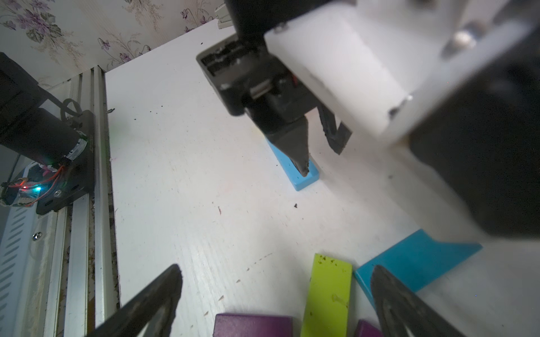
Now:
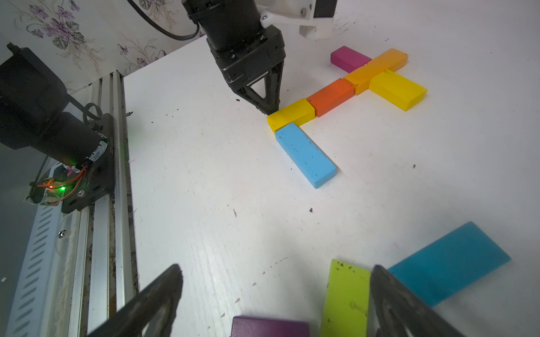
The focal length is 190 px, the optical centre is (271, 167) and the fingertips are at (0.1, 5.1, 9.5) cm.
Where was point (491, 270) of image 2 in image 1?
[465, 258]
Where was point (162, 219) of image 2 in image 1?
[145, 218]
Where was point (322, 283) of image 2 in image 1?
[305, 277]
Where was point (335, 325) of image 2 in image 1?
[317, 318]
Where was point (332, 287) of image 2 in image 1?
[315, 281]
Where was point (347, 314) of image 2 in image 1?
[329, 307]
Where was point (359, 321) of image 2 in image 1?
[341, 313]
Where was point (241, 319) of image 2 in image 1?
[224, 316]
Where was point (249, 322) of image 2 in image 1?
[231, 319]
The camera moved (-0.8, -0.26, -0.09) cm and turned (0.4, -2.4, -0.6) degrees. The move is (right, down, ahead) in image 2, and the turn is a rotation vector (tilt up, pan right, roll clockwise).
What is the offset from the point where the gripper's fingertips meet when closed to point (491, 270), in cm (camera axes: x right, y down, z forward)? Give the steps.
Match in image 1: (465, 258)
Lens distortion: small
Without the rotation = (465, 258) rotated by (-0.4, 2.4, 0.6) degrees = (482, 266)
Parallax in x = 482 − 491 = -9 px, too small to triangulate
Depth by eye ≈ 13.4 cm
Right of the camera ≈ 15.6 cm
Down from the camera ≈ 6.8 cm
From the fingertips = (right, down, depth) − fingertips = (15.6, 6.8, 13.4) − (0.1, 5.1, 9.5) = (15.5, 1.7, 3.9) cm
Between the fingers? no
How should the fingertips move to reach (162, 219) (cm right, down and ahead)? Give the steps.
Match in image 1: (145, 218)
Lens distortion: small
Without the rotation = (145, 218) rotated by (-0.4, 2.4, 0.6) degrees = (155, 217)
Parallax in x = 155 − 162 = -7 px, too small to triangulate
Depth by eye ≈ 23.0 cm
Right of the camera ≈ -13.2 cm
Down from the camera ≈ 5.9 cm
From the fingertips = (right, down, depth) − fingertips = (-13.2, 5.9, 23.0) − (0.1, 5.1, 9.5) = (-13.3, 0.8, 13.5) cm
Between the fingers? no
